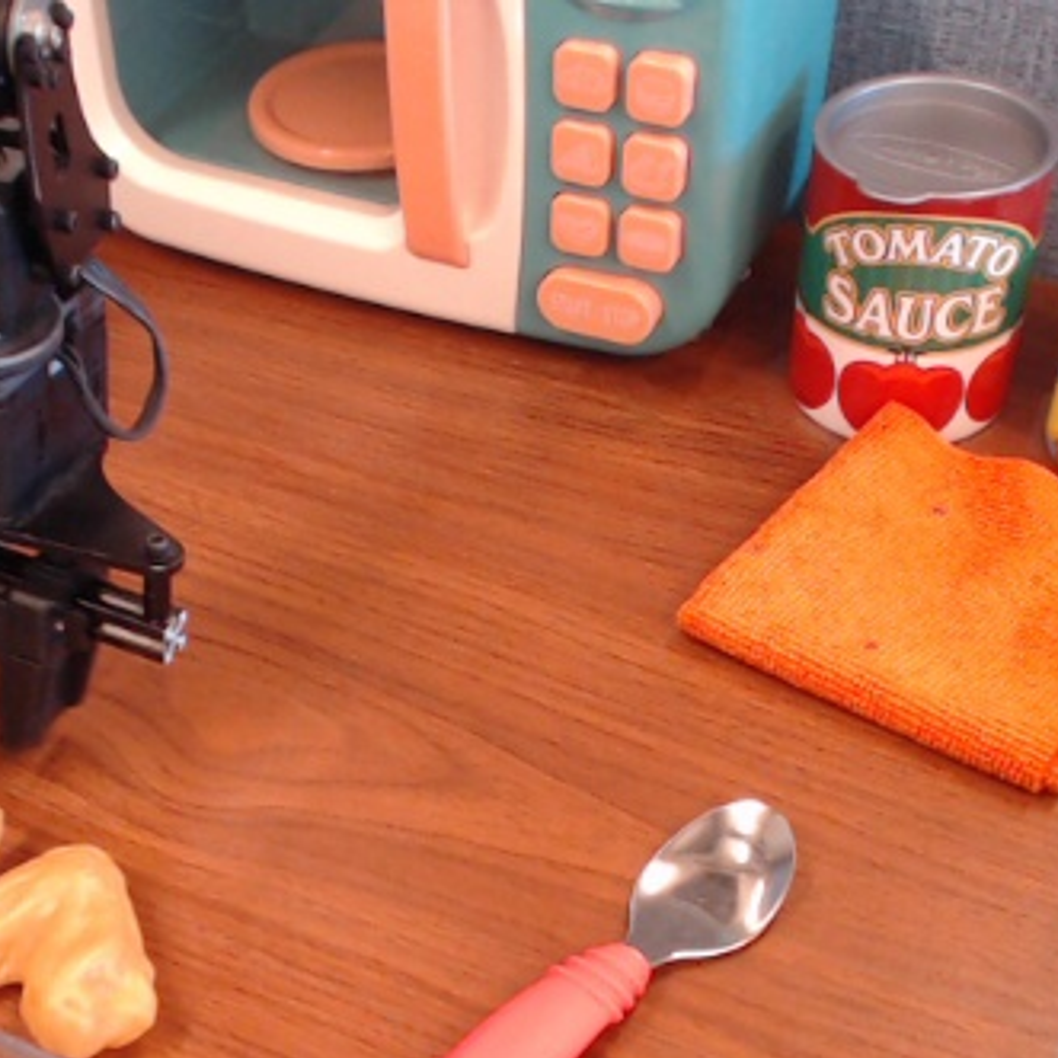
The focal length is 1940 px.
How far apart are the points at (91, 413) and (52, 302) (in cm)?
3.6
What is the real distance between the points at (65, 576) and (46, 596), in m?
0.006
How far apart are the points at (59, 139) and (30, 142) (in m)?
0.019
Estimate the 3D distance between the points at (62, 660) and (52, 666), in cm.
0.4
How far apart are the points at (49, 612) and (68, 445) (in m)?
0.040
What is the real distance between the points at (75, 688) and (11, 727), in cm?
2.2
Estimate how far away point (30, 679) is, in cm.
45.4
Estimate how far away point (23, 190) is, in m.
0.396
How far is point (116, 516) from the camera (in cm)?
44.3
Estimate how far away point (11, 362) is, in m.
0.406
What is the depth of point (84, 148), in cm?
40.1
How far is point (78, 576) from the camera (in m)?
0.447
